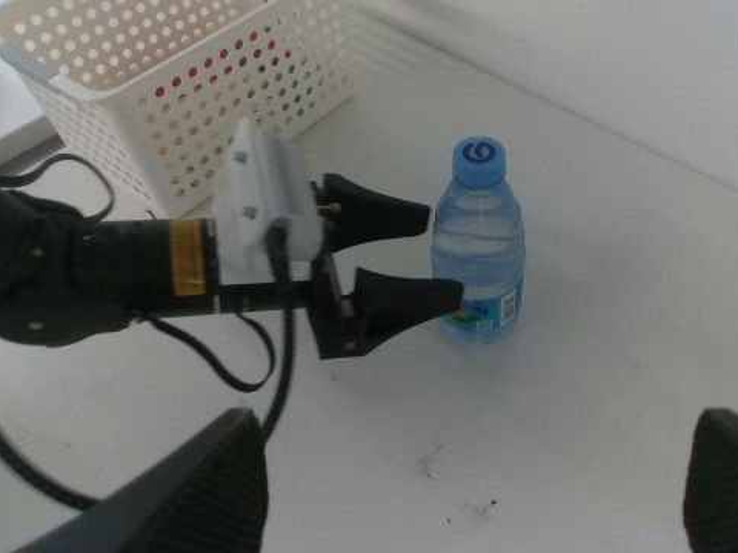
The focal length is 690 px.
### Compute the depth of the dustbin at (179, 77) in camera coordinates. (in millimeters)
roughly 525 millimeters

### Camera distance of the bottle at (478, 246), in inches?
roughly 17.2 inches

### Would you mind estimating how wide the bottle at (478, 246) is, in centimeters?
roughly 6.0 centimeters

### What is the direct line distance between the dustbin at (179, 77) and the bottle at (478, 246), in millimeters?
roughly 271 millimeters

